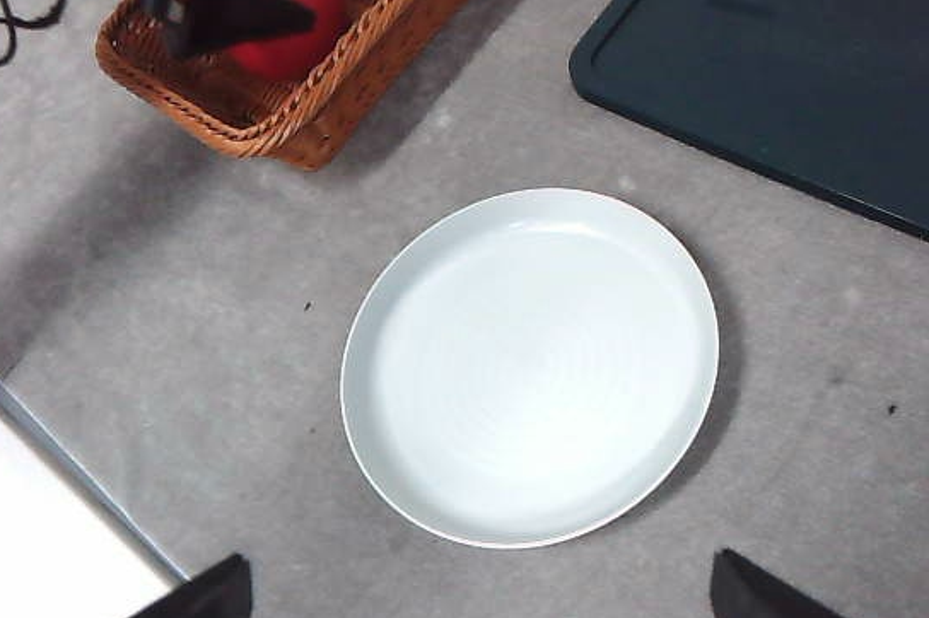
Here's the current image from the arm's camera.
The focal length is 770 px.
Q: Planning a pinch grasp on the grey plate @ [528, 369]: how wide is it? Tell me briefly.
A: Roughly 18.6 cm.
Q: Which would the camera see as farther away: the tomato @ [291, 43] or the grey plate @ [528, 369]? Tell me briefly.
A: The tomato, I'd say.
Q: Could you work out the distance between the tomato @ [291, 43] and the grey plate @ [528, 369]? Answer in a sentence.
A: It's about 24.8 cm.
